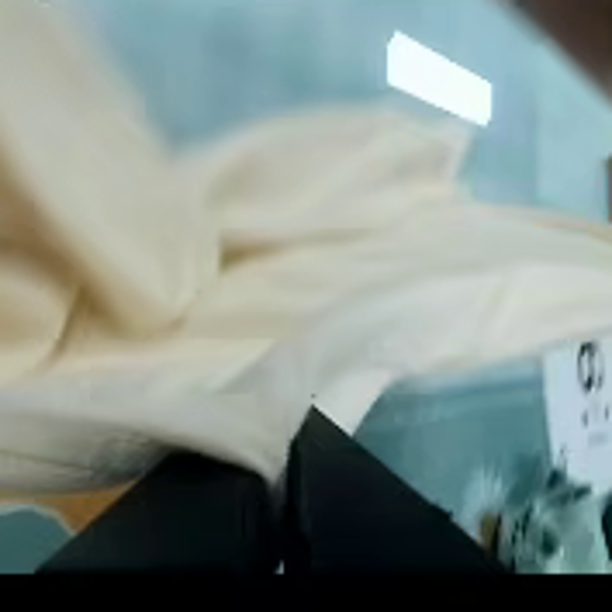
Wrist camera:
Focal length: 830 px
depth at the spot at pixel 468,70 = 33.7 in
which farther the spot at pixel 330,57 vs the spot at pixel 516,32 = The spot at pixel 516,32
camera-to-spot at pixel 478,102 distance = 34.1 in
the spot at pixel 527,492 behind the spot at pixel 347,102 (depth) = 11.1 in
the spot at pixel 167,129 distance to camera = 19.0 in
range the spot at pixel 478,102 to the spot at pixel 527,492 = 16.9 in
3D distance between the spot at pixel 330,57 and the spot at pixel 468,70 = 11.1 in
